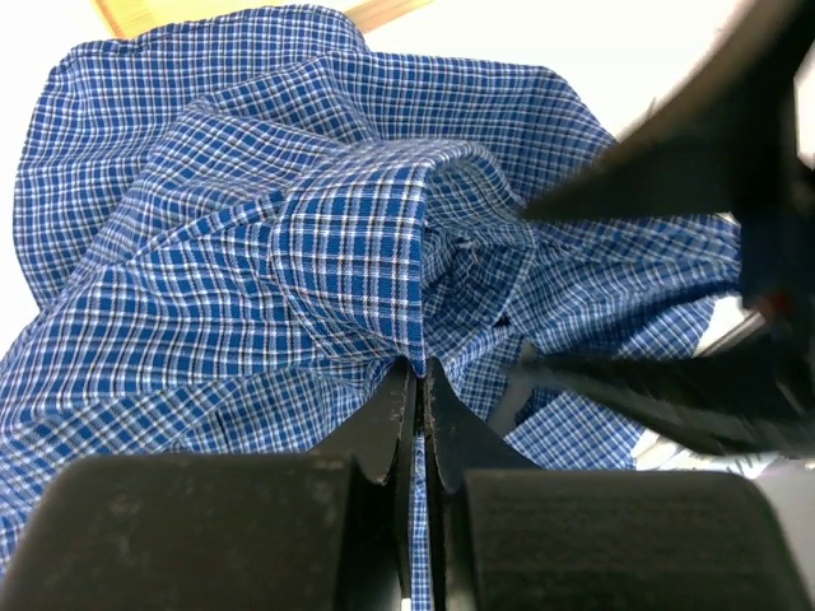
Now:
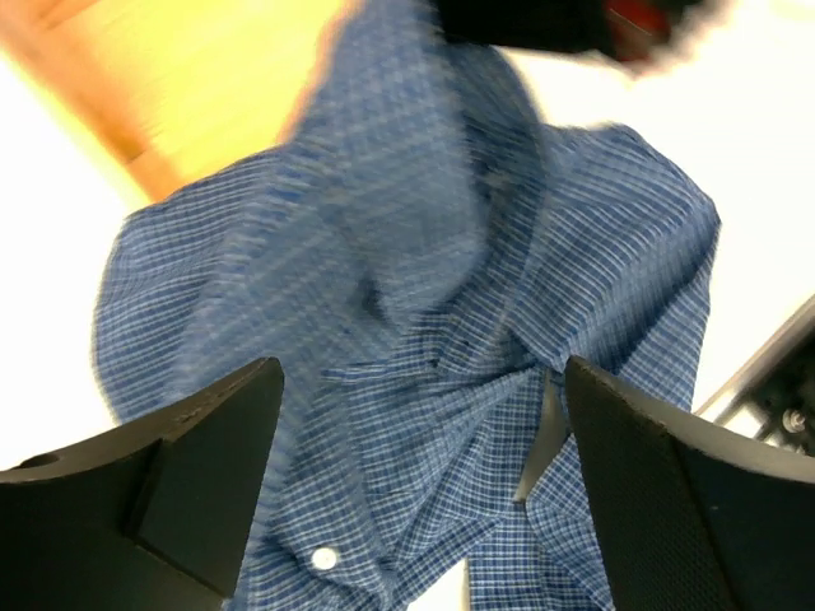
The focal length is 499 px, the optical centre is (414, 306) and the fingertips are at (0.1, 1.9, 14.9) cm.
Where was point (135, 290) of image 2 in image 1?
[74, 156]
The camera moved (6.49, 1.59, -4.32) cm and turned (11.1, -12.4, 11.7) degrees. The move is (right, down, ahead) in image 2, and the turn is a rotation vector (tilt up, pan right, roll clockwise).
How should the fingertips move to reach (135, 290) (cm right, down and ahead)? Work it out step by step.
Match in image 1: (74, 156)
Lens distortion: small
Without the rotation = (74, 156) rotated by (-11.1, 12.4, -11.7) degrees = (209, 319)
Shift in x = 209 - 135 = 74 px
Pixels from centre = 209 - 414 = -205 px
Depth = (focal length × move right - pixels from centre × move ahead) / shift = (499 × 6.49 - (-205) × (-4.32)) / 74 = (3238.51 - 885.6) / 74 = 2352.91 / 74 = 31.8 cm
Right of the camera = (x - centre x) × depth / focal length = (135 - 414) × 31.8 / 499 = -17.8 cm
Down from the camera = (y - centre y) × depth / focal length = (290 - 306) × 31.8 / 499 = -1.0 cm
From the fingertips = (right, down, depth) - fingertips = (-17.8, -1.0, 31.8) - (0.1, 1.9, 14.9) = (-17.9, -2.9, 16.9) cm
Between the fingers? no
